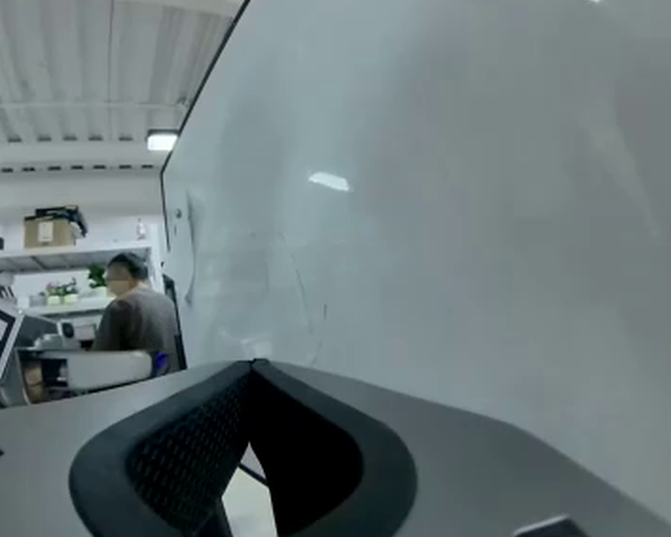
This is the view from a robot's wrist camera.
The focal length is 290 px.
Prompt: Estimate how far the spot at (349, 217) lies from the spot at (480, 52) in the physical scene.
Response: ~20.7 cm

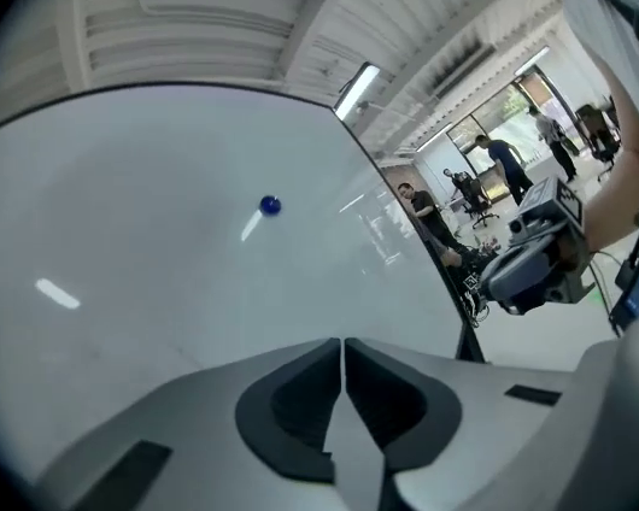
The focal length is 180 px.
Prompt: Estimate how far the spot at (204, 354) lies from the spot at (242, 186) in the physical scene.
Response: ~22.7 cm

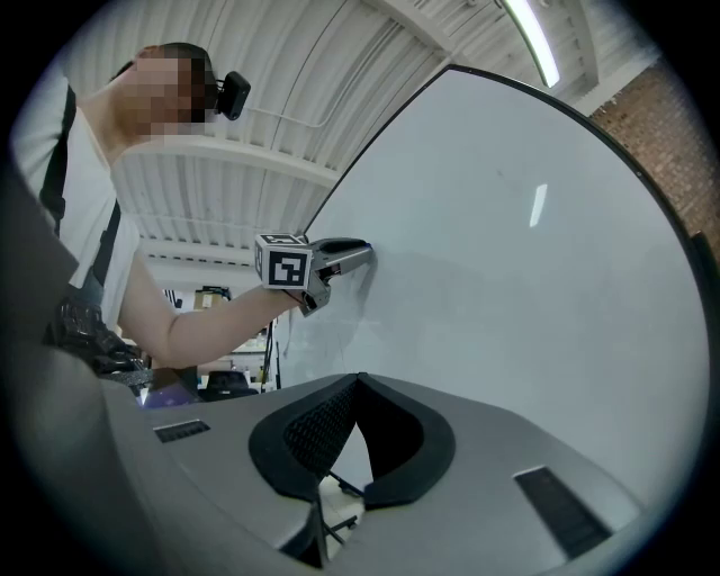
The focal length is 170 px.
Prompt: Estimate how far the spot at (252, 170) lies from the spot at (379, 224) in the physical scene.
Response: ~182.4 cm

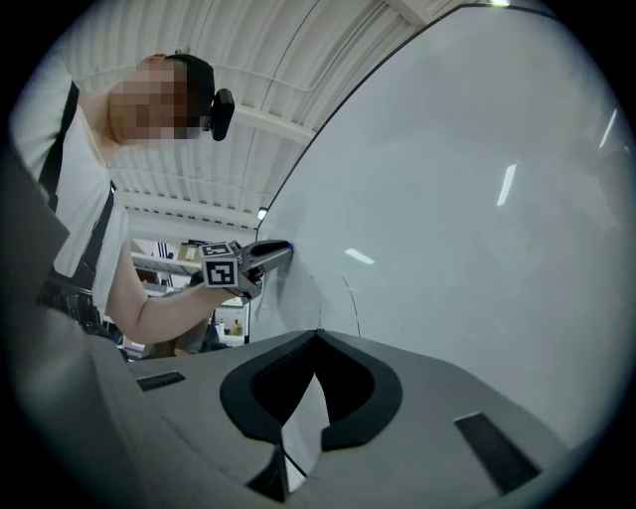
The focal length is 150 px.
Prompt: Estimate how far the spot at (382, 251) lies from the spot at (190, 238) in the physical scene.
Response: ~315.5 cm

